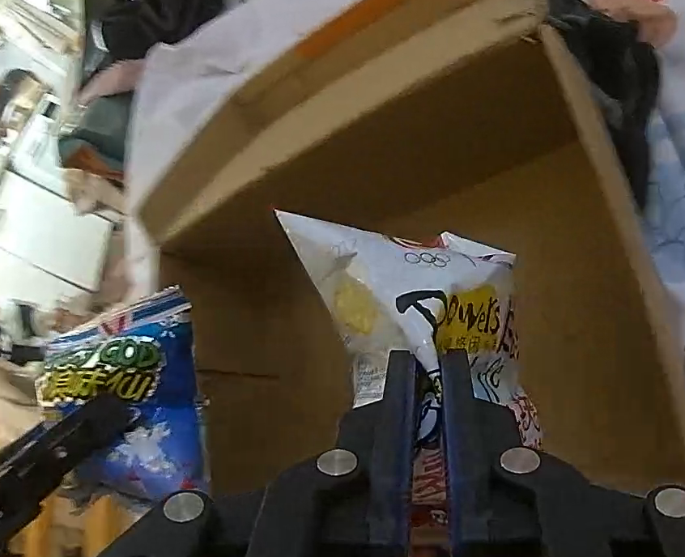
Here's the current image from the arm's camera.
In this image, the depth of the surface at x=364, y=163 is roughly 25.8 centimetres.
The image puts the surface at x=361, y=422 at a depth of 9.3 centimetres.
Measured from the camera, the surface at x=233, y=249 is 34.0 centimetres away.
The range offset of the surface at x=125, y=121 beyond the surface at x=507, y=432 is 52.5 centimetres.
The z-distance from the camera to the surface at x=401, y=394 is 9.9 centimetres.
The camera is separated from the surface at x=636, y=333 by 21.1 centimetres.
